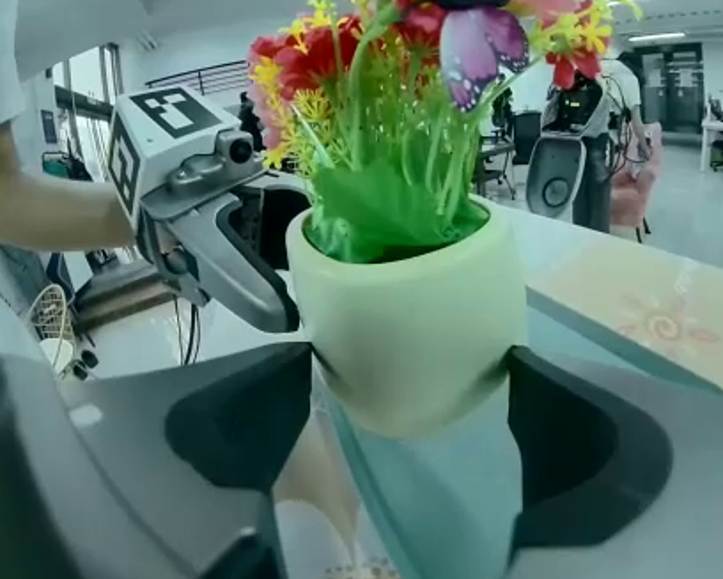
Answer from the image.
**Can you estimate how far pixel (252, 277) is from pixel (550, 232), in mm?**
My estimate is 474 mm.

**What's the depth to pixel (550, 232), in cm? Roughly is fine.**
Roughly 40 cm from the viewpoint.

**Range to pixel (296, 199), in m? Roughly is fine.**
The camera is 0.20 m from pixel (296, 199).

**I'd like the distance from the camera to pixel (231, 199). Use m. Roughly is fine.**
About 0.17 m from the camera.

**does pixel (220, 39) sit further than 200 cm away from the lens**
yes

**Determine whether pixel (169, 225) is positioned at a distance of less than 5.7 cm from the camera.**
no

